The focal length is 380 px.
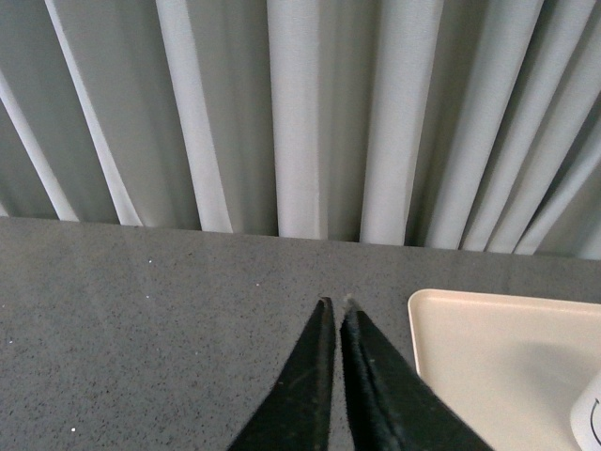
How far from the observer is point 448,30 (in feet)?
1.408

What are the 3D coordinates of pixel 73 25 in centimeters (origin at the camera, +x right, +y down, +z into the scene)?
(-26.1, -23.7, 42.7)

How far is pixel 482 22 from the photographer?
1.344 ft

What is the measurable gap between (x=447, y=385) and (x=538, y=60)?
36.3 centimetres

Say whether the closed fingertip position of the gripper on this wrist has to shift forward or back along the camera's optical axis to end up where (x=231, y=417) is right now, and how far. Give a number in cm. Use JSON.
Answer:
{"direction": "forward", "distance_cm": 25.3}

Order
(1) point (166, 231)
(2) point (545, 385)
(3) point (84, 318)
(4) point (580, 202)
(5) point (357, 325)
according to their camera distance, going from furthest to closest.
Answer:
1. (1) point (166, 231)
2. (4) point (580, 202)
3. (3) point (84, 318)
4. (2) point (545, 385)
5. (5) point (357, 325)

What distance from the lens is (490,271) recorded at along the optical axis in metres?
0.545

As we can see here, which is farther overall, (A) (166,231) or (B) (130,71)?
(A) (166,231)

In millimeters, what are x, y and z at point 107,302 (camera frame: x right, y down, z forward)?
(-252, 93, 487)

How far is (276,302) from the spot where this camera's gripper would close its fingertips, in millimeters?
395

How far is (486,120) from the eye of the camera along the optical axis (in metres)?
0.451

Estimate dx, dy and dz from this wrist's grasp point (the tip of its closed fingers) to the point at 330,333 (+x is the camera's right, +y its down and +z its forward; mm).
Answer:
(-2, 1, -18)

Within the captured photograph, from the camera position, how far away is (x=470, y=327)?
1.478ft

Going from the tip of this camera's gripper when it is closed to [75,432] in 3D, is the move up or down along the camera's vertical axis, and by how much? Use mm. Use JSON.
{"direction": "down", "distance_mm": 164}

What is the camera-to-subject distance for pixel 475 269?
0.547 metres

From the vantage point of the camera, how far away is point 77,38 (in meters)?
0.435

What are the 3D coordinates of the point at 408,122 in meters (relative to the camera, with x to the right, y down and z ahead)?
(0.136, -0.137, 0.472)

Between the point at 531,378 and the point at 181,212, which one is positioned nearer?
the point at 531,378

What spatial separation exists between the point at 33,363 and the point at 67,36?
0.370m

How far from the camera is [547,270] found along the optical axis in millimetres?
546

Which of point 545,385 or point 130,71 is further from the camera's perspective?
point 130,71

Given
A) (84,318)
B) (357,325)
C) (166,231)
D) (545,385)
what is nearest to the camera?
(357,325)

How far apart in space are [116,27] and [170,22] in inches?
3.36

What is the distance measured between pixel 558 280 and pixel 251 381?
44.8 centimetres

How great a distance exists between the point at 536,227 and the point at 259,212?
0.422 metres

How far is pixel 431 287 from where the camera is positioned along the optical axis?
51.4cm

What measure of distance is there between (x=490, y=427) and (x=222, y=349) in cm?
28.2
